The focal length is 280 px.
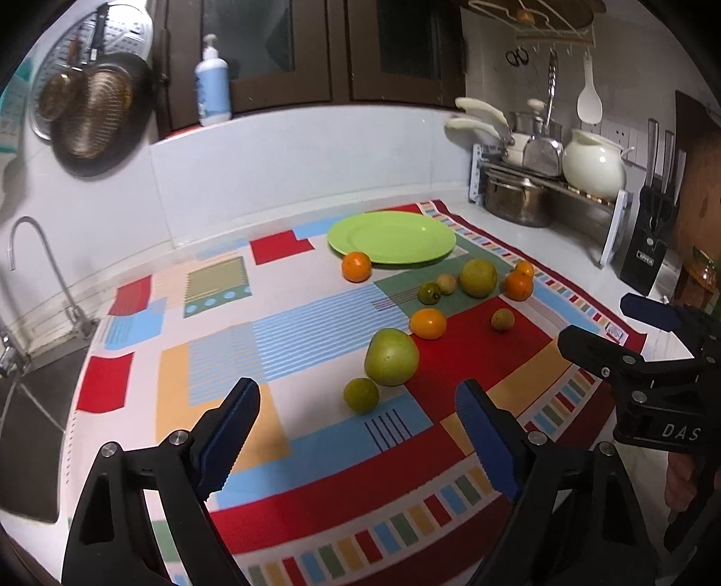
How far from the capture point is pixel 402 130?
51.2cm

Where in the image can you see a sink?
[32,406]

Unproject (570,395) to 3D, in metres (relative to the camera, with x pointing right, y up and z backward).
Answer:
(0.213, -0.089, -0.205)

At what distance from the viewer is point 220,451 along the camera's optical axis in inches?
2.77

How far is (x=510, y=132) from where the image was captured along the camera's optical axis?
1.609 feet

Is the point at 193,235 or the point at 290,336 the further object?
the point at 193,235

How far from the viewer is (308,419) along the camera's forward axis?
0.22 meters

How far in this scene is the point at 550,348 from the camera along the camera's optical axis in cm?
25.7

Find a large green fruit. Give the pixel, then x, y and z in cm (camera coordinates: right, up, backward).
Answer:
(391, 357), at (2.7, -4.1, -21.7)

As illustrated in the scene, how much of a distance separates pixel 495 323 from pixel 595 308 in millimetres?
211

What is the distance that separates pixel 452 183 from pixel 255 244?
1.685 feet

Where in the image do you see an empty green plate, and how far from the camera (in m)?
[392, 237], 0.482 m

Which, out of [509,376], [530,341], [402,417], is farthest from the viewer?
[530,341]

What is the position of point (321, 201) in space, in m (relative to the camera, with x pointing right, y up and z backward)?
(-0.071, 0.212, -0.529)

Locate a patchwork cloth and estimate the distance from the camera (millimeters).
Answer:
(216, 361), 270 millimeters

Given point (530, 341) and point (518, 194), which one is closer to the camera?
point (530, 341)

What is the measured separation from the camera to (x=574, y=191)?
0.40 m

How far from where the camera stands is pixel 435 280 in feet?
1.12

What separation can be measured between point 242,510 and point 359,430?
0.376ft

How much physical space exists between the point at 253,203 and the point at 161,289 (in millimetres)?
233

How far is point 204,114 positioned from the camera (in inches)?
13.49
